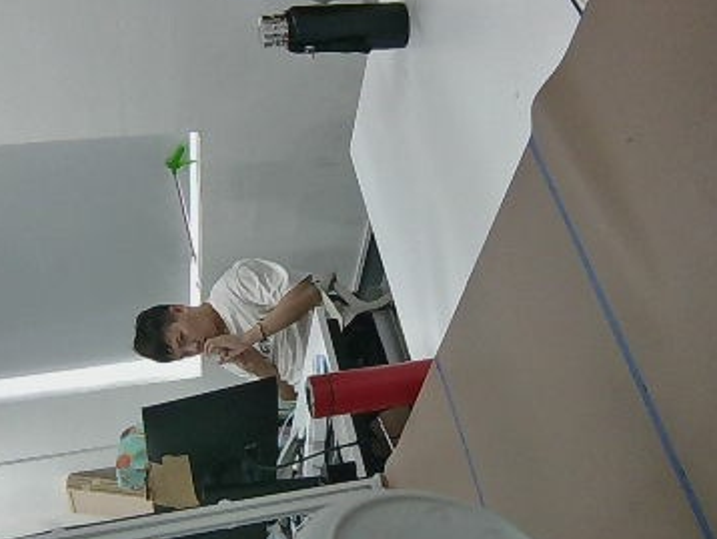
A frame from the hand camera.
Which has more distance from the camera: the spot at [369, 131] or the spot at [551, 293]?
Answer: spot at [369, 131]
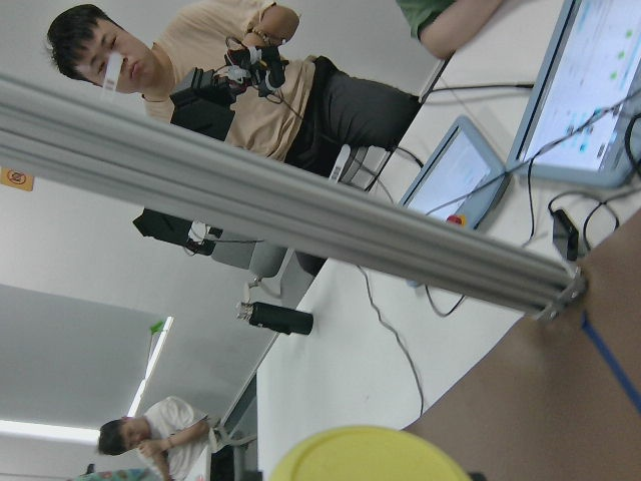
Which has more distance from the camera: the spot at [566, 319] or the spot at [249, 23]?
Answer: spot at [249, 23]
